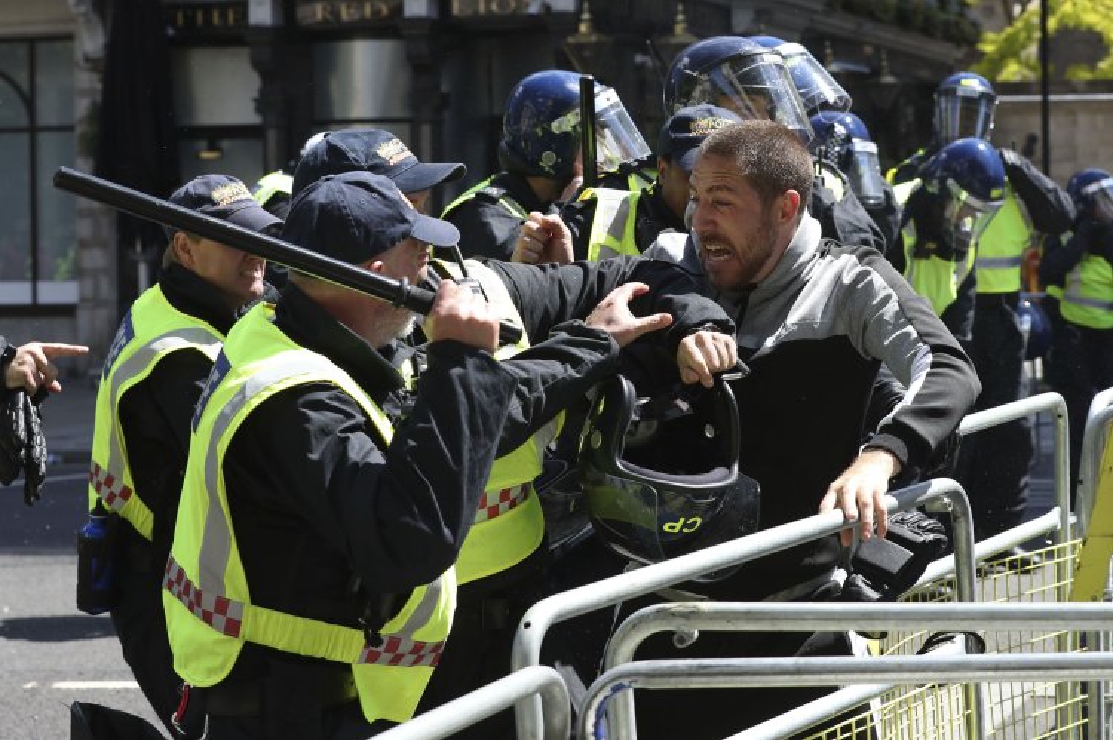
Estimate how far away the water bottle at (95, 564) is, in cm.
850.2
